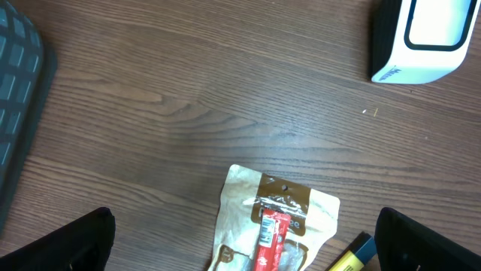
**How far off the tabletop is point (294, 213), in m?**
0.021 m

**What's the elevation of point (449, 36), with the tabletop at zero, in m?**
0.069 m

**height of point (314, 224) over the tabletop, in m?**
0.018 m

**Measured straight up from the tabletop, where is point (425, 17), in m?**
0.073 m

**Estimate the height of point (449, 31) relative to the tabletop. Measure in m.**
0.070 m

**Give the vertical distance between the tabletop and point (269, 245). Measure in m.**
0.037 m

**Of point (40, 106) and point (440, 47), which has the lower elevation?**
point (40, 106)

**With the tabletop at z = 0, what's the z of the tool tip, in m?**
0.233 m

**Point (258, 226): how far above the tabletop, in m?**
0.031 m

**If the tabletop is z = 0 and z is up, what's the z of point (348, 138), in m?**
0.000 m

